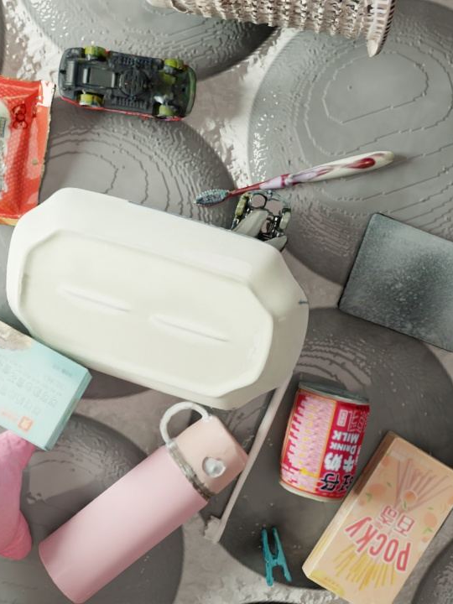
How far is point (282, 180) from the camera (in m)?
0.686
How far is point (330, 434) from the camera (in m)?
0.657
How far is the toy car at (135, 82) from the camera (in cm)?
66.6
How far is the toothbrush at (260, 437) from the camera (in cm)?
71.4
